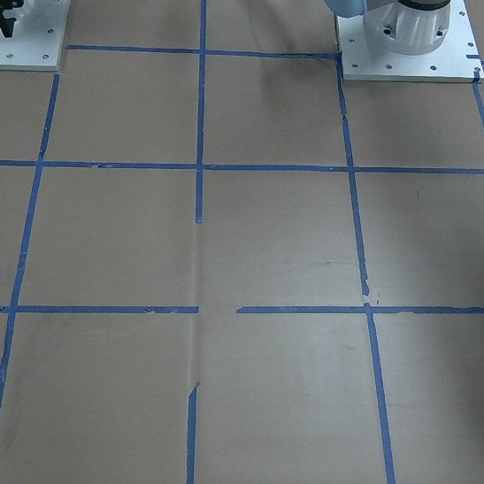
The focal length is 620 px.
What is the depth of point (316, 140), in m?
1.004
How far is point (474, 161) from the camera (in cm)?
99.9
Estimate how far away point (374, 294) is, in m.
0.873
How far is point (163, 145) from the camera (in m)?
0.989
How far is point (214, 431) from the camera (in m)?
0.772
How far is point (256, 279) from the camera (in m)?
0.881
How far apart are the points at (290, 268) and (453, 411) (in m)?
0.286
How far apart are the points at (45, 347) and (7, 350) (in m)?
0.048
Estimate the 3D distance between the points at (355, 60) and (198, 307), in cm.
52.8
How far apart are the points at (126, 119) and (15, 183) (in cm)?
20.3
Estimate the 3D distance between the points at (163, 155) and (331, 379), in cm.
43.0
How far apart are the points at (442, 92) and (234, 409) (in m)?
0.656
